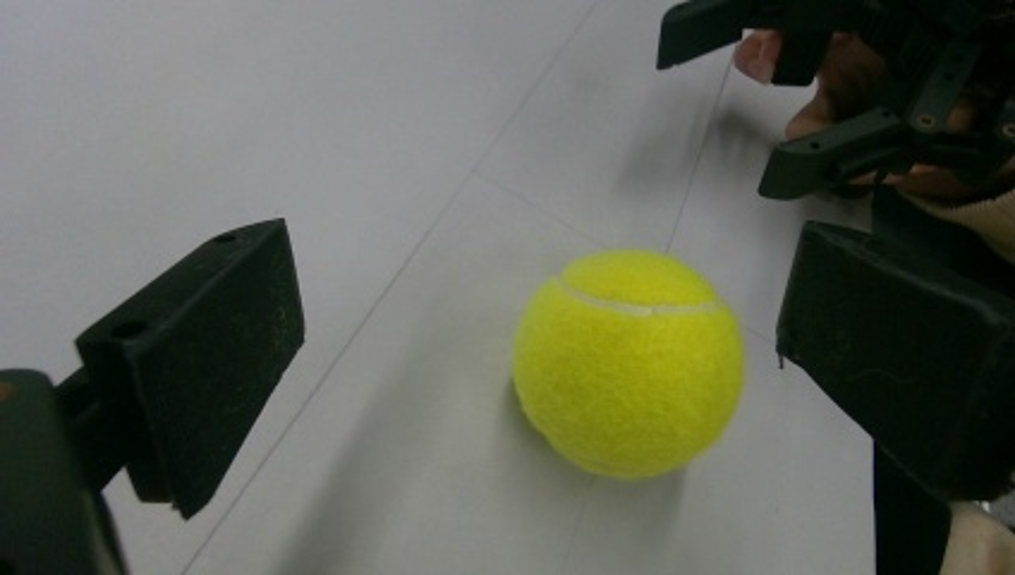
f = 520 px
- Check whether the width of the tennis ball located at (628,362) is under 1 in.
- No
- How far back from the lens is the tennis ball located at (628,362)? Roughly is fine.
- 5 in
